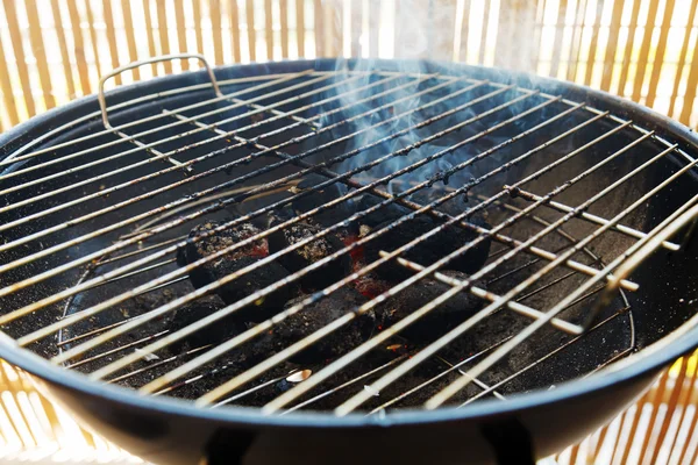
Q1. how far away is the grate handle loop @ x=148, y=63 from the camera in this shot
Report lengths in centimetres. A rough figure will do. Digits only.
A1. 57

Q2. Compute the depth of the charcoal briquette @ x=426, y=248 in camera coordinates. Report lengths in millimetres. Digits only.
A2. 539

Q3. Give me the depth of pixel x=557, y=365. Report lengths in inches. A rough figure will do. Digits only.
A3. 20

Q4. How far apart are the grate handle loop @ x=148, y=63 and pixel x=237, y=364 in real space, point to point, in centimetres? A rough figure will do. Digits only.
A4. 22

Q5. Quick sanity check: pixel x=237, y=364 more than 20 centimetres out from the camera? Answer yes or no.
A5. Yes

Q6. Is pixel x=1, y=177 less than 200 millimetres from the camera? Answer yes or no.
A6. No

